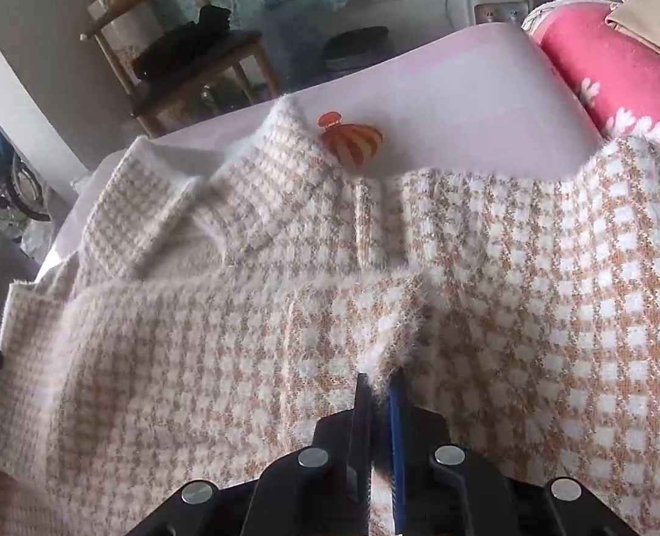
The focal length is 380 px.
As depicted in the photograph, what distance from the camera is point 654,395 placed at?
7.6 centimetres

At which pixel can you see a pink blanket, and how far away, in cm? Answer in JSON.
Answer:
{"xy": [657, 91], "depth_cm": 15.6}

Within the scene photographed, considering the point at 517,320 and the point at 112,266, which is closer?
the point at 517,320

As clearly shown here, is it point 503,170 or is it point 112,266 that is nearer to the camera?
point 503,170

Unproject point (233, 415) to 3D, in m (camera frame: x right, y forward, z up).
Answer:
(-0.045, 0.158, -0.066)

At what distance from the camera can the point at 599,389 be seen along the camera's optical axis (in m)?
0.096

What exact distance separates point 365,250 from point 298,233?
4.6 cm

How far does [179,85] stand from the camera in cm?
83.3

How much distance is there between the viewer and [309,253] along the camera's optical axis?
0.656 feet

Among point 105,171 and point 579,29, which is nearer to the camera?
point 579,29

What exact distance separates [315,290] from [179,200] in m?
0.158

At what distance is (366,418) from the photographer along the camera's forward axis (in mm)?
92

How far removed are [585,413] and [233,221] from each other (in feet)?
0.733

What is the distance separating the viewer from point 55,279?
0.296m

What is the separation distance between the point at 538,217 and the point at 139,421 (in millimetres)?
229

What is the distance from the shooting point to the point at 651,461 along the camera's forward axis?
0.229ft

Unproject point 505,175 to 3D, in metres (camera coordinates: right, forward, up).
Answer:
(0.094, 0.185, 0.052)

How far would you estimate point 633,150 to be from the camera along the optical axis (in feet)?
0.338
